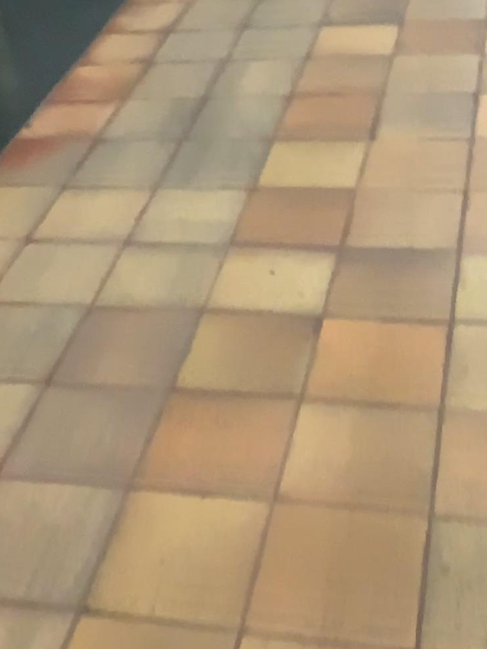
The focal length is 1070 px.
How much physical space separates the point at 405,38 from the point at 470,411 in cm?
164

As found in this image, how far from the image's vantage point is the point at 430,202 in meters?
2.43

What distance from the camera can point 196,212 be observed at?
2.51m

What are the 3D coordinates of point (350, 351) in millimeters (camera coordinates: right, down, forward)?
(203, 51, 2033)

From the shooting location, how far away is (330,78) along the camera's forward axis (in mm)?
3012

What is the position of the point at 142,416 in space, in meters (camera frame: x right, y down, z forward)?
(-0.18, 0.17, 1.96)

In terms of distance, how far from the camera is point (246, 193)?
2.56 meters

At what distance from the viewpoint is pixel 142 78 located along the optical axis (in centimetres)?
317

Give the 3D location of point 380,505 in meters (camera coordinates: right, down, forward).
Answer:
(0.22, 0.29, 1.73)

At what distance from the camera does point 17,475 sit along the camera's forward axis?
1.87 m

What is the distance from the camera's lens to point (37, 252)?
8.02ft

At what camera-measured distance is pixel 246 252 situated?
2.35 m

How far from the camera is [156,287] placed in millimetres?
2283

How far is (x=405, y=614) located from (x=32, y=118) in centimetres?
197
